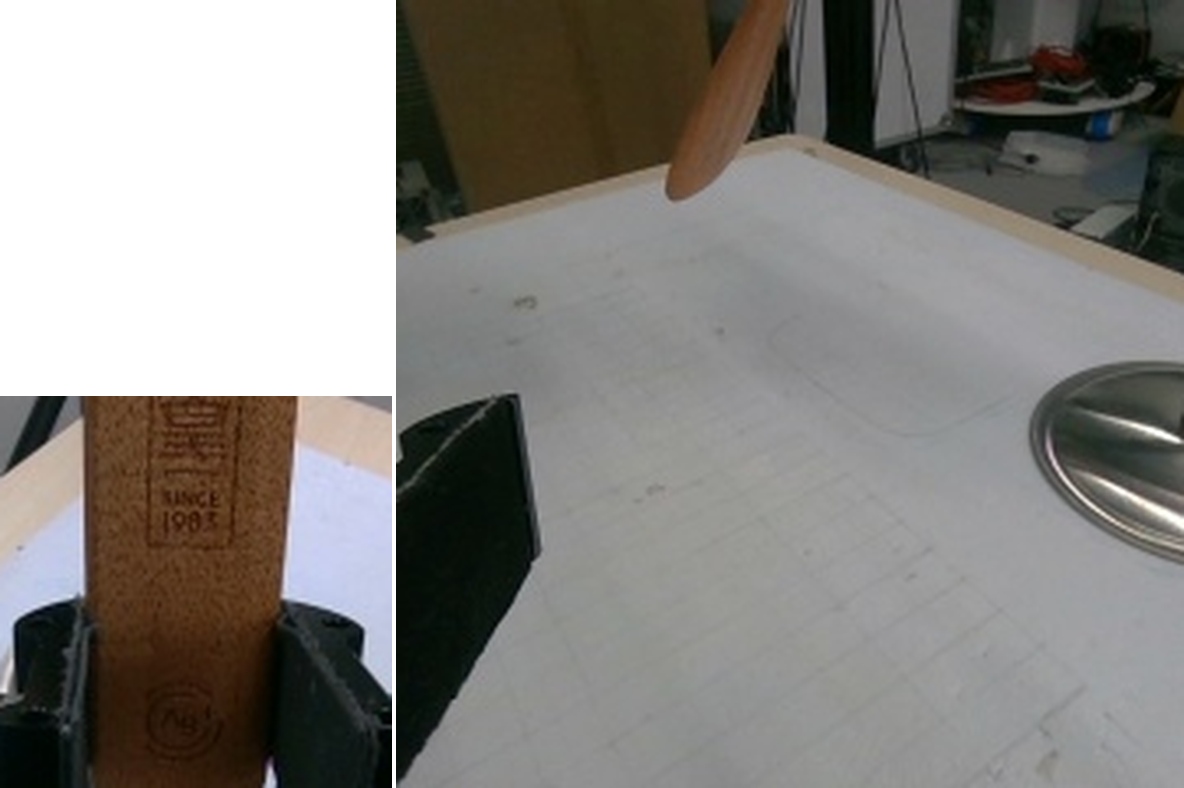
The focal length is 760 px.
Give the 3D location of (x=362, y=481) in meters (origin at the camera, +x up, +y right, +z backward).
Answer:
(0.073, 0.109, -0.530)

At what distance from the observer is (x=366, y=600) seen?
453 mm

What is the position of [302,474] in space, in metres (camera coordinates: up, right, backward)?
(0.079, 0.070, -0.533)

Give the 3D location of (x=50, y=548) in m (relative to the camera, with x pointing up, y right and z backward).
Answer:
(0.027, -0.090, -0.465)

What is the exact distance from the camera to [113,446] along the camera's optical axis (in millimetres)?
87

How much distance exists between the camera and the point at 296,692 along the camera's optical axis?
0.088 metres

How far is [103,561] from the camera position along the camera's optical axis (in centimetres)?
8.8

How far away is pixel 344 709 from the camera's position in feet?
0.245

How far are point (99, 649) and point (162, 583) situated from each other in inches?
0.42

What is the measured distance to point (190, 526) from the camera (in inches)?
3.54

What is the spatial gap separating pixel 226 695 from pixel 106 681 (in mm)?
14

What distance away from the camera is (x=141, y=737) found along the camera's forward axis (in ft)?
0.298

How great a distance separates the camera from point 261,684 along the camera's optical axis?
0.302 feet

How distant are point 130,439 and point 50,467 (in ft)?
1.565

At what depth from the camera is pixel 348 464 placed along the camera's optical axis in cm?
54.4

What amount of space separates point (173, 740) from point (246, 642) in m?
0.015

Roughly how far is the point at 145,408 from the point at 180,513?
0.013 m
